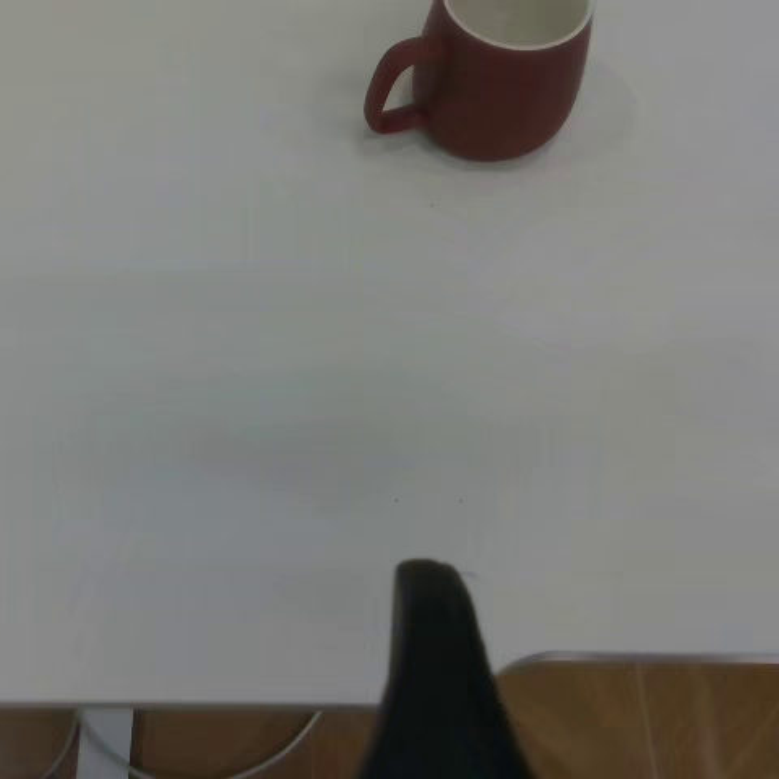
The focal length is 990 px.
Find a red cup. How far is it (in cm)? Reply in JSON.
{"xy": [499, 64], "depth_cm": 50.4}
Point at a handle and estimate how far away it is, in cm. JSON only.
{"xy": [419, 49], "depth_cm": 52.0}
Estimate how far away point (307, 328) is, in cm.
53.0
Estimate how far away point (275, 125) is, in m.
0.589
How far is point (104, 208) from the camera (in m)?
0.566
